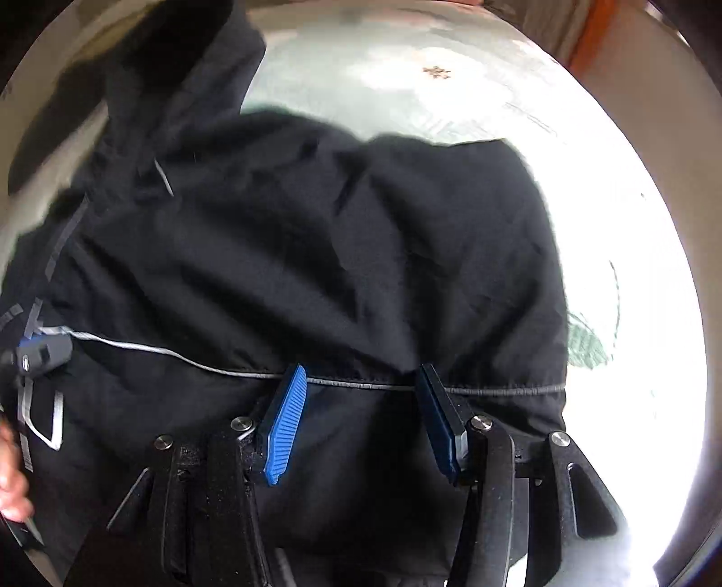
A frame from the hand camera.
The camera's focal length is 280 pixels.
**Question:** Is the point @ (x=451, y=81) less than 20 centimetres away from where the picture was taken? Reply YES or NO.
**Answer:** NO

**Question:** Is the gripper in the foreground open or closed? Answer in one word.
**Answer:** Open

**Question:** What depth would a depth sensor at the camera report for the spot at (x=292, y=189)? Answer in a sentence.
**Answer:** The spot at (x=292, y=189) lies at roughly 15.4 centimetres from the camera.

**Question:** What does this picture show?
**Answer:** A gripper with blue-padded fingers is held over a black garment with pale piping, spread on a pale floral surface.

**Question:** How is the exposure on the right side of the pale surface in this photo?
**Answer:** It is overexposed, with the right side washed out to bright white.

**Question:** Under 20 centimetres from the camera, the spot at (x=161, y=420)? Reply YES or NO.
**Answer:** YES

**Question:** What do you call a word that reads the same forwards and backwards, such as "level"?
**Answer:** A palindrome

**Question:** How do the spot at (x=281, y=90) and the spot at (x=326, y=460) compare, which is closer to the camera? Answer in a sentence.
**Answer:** Looking at the spot at (x=281, y=90) and the spot at (x=326, y=460), the camera sits closer to the spot at (x=326, y=460).

